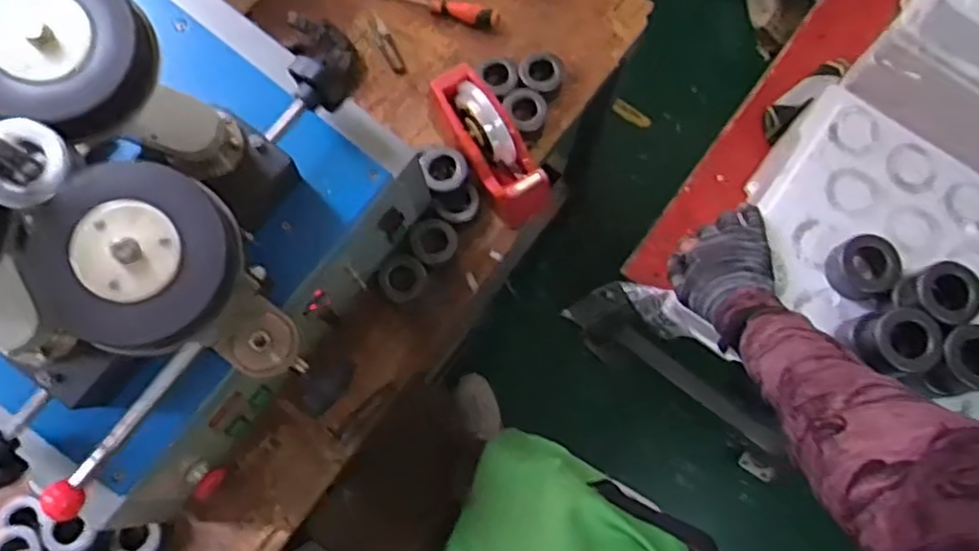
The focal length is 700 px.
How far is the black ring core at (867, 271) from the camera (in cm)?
73.0
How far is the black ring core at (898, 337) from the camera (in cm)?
68.2
